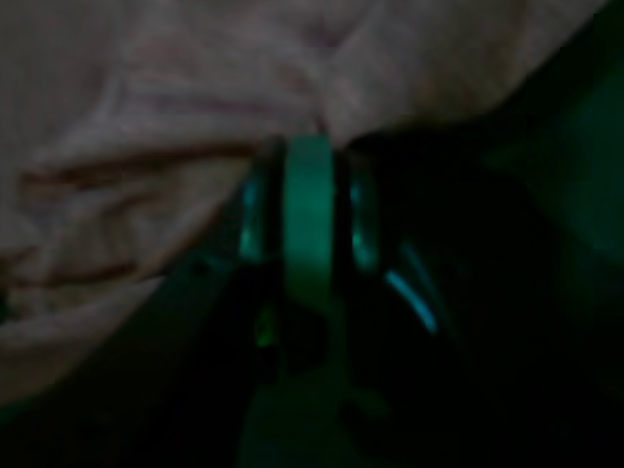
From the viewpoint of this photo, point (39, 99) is 7.6 inches away.
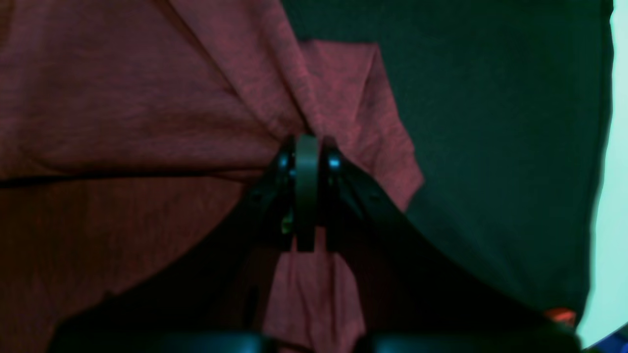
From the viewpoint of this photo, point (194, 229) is 4.7 inches away.
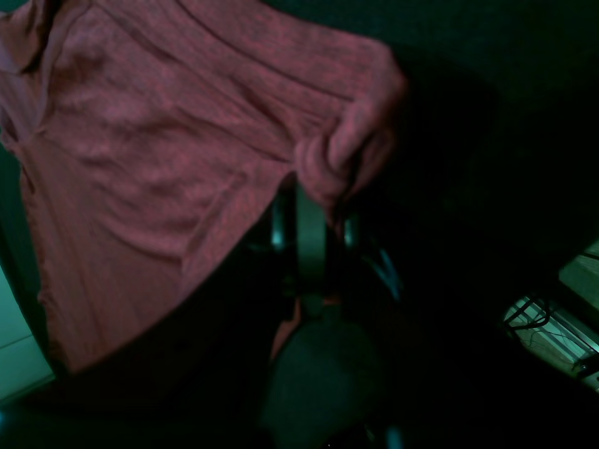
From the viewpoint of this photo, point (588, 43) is 2.7 inches away.
